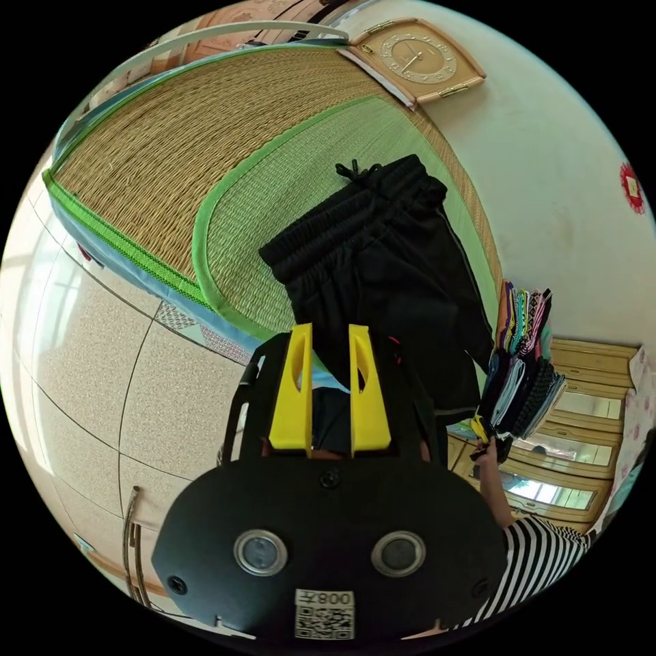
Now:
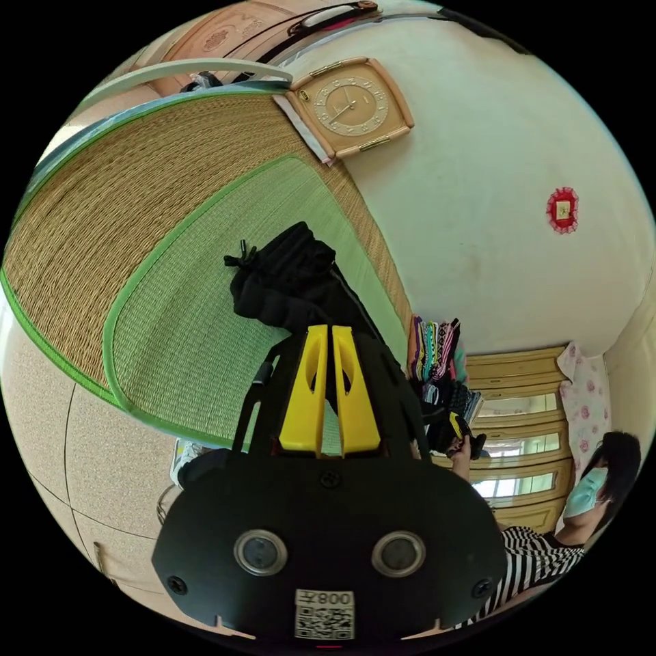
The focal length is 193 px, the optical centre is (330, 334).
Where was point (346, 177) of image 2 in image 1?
[430, 123]
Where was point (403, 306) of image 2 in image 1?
[496, 267]
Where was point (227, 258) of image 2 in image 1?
[340, 167]
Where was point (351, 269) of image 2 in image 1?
[452, 213]
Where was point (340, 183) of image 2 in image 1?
[427, 127]
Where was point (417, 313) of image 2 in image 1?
[508, 279]
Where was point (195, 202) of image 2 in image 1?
[299, 118]
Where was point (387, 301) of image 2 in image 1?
[483, 257]
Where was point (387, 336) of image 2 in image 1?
[483, 294]
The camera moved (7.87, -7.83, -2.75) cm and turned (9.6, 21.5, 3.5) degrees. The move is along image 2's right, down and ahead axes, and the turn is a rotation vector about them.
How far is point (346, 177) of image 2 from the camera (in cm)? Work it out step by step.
Match in image 1: (430, 123)
Lens distortion: too large to triangulate
Estimated depth: about 66.6 cm
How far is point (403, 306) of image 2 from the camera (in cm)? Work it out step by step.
Match in image 1: (496, 267)
Lens distortion: too large to triangulate
Estimated depth: about 118.0 cm
